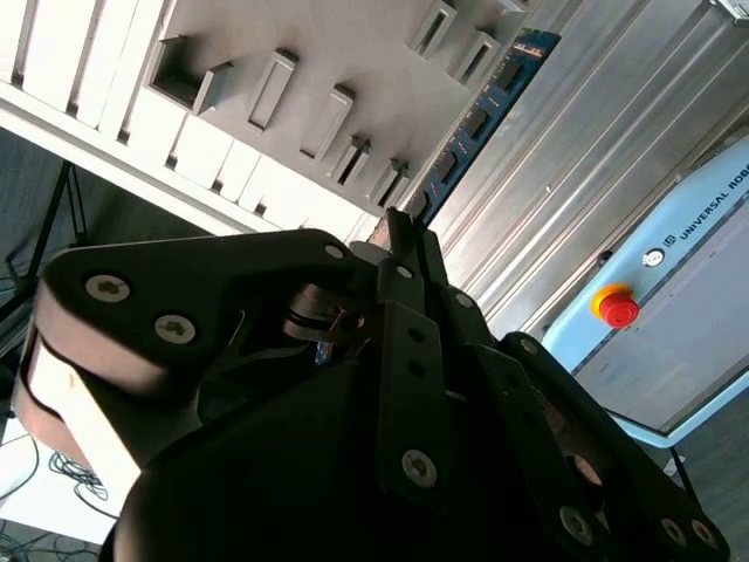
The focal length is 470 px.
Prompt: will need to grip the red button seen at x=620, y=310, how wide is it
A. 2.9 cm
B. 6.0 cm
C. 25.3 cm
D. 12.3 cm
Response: A

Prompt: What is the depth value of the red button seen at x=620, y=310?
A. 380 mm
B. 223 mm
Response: A

